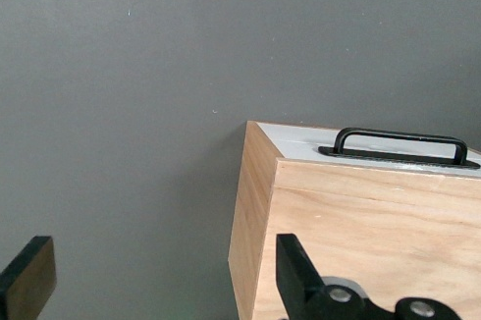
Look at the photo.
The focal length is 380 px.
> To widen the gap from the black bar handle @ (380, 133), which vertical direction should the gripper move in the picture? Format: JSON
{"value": "down"}
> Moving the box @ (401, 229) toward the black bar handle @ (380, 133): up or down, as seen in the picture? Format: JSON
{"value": "up"}
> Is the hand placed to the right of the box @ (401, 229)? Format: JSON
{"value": false}
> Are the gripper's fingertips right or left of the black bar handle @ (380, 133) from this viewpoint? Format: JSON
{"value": "left"}
